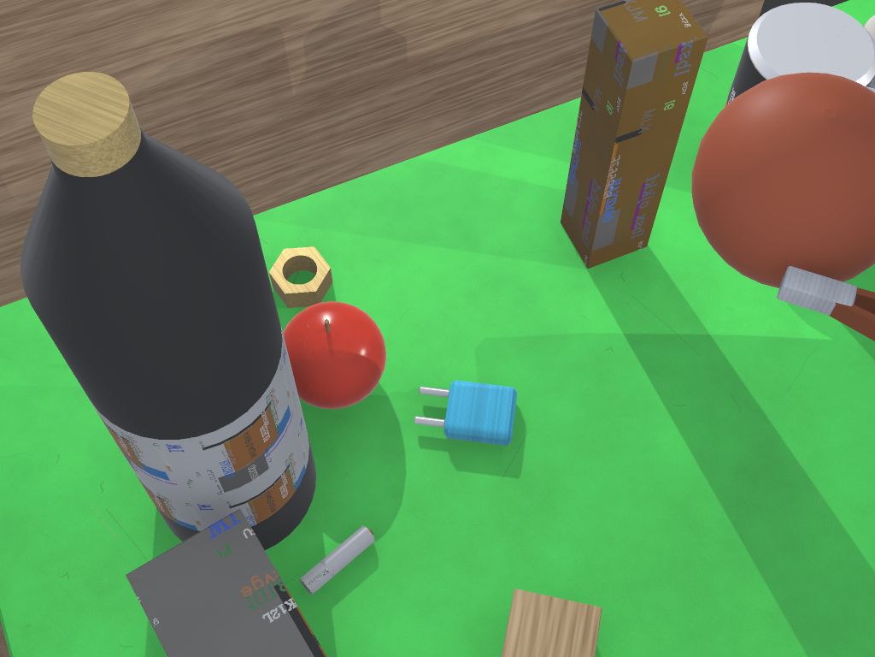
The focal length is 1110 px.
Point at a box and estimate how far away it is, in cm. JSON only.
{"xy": [629, 123], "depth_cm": 57.1}
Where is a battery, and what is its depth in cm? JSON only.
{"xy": [337, 559], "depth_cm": 58.5}
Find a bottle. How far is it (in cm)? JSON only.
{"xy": [166, 315], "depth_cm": 39.0}
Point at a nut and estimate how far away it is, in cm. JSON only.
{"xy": [295, 264], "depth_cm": 67.9}
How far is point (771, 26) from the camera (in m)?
0.639
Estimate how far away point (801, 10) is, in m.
0.645
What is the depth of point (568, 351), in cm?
65.9
